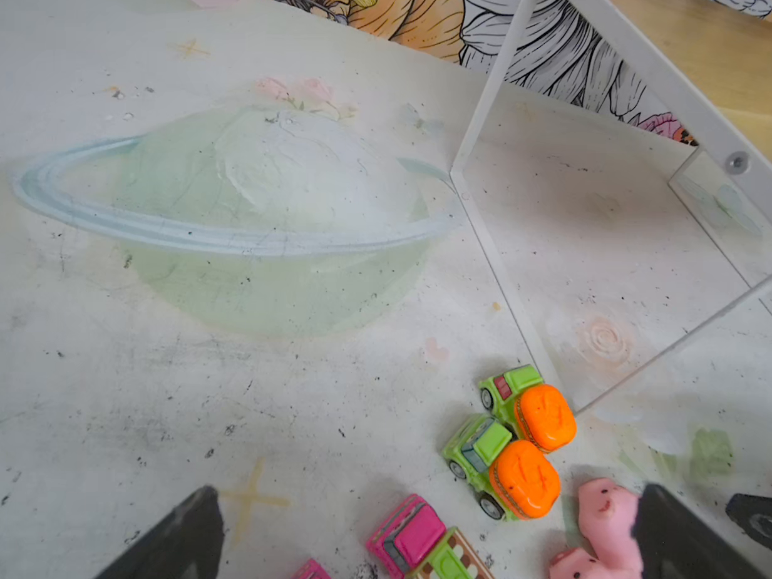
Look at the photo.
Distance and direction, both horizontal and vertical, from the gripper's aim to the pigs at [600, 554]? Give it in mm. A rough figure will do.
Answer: 84 mm right, 119 mm down
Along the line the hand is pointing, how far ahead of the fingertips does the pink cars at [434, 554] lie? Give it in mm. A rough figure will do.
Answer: 38 mm
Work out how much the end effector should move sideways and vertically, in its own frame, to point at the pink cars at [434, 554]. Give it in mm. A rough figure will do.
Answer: 3 mm right, 76 mm down
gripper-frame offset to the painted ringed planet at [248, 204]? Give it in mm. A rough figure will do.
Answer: 113 mm left, 4 mm up, 198 mm forward
